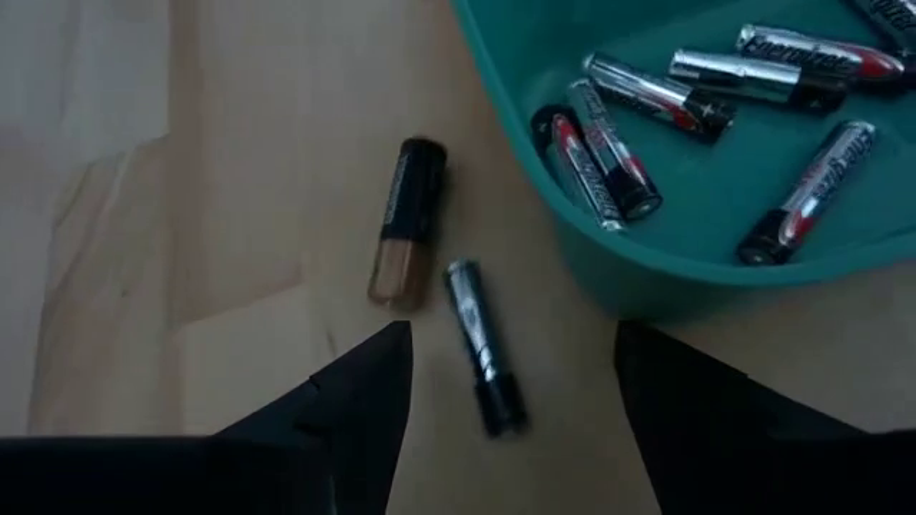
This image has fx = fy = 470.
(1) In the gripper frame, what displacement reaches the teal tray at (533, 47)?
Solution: The TCP reaches the teal tray at (533, 47) after a tool-frame translation of 0.010 meters right, 0.066 meters up and 0.054 meters forward.
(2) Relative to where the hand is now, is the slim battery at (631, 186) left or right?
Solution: Looks like right.
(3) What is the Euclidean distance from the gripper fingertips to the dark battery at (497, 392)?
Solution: The fingertips are 0.014 meters from the dark battery at (497, 392).
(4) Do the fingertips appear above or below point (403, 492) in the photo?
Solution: In the photo, the fingertips are above point (403, 492).
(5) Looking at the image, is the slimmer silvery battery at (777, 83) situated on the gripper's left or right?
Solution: Right, that's it.
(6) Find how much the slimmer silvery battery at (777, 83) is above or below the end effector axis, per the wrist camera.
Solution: Around 0.057 meters up, I think.
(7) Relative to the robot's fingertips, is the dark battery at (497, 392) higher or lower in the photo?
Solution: In the photo, the dark battery at (497, 392) appears lower than the robot's fingertips.
